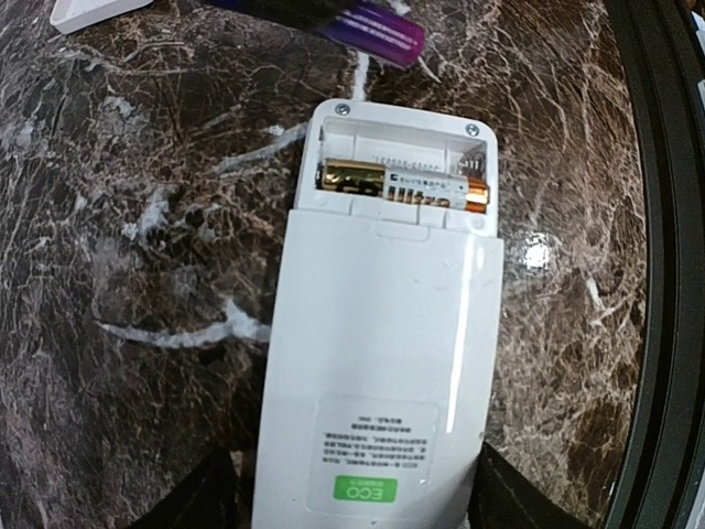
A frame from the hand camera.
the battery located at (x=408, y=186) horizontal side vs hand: right
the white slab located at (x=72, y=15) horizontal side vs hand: left
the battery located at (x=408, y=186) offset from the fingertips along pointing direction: 2.9 cm
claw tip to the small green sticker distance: 1.4 cm
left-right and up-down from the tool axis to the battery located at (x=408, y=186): right: 1.3 cm, up: 6.8 cm
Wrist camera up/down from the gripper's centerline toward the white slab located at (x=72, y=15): up
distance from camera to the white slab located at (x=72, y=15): 10.8 cm
